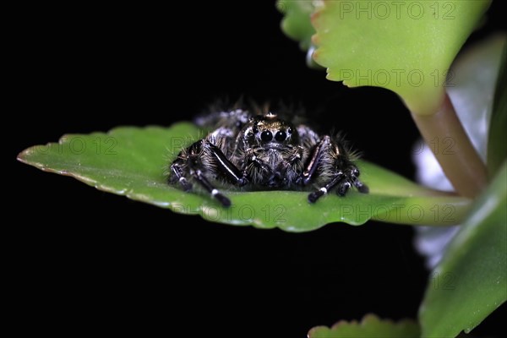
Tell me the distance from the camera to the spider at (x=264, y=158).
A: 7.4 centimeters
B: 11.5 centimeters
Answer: B
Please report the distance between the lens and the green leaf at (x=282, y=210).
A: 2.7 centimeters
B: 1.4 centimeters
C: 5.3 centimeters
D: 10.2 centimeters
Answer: D
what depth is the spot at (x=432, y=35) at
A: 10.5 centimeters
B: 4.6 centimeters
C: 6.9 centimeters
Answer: A
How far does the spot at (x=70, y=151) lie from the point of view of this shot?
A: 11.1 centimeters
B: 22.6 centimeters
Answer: A
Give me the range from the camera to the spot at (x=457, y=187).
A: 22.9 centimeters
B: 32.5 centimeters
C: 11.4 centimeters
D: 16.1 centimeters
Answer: C
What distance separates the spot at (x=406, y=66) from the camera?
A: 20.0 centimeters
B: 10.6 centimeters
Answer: B
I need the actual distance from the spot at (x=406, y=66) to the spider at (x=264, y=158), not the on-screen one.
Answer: 1.7 centimeters
